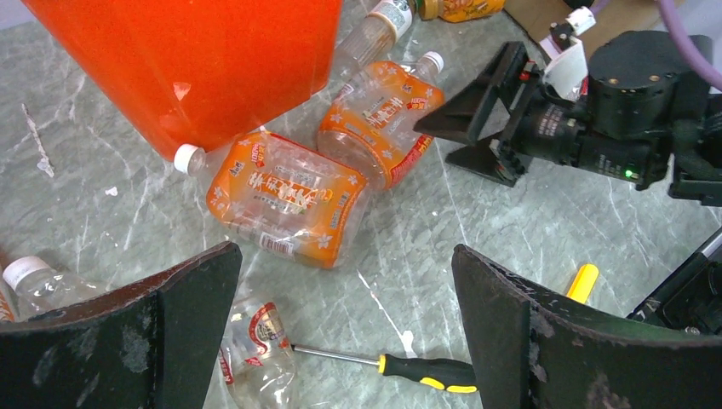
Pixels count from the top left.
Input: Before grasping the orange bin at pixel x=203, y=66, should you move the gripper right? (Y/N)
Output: N
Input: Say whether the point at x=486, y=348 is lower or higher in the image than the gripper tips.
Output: lower
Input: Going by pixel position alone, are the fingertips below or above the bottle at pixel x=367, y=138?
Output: below
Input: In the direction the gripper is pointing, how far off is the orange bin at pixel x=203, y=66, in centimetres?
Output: 20.9
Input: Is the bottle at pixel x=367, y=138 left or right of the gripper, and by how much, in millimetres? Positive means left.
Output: -12
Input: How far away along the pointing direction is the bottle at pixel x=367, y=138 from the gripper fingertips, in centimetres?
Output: 21.6
